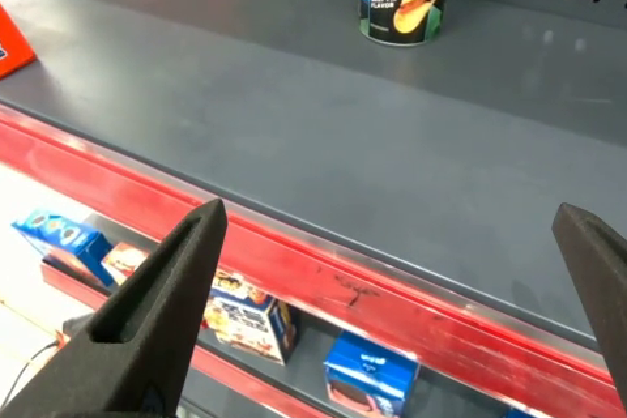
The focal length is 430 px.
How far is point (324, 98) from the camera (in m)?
0.312
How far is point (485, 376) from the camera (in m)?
0.228
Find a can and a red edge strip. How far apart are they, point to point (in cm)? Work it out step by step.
Can: at (400, 17), depth ≈ 33.8 cm
Red edge strip: at (470, 348), depth ≈ 22.6 cm
Offset across the image ≈ 23.3 cm
Depth offset = 33.8 − 22.6 = 11.2 cm
Total distance = √(offset across the image² + depth offset²) = √(23.3² + 11.2²) = 25.9 cm
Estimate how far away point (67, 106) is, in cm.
29.6
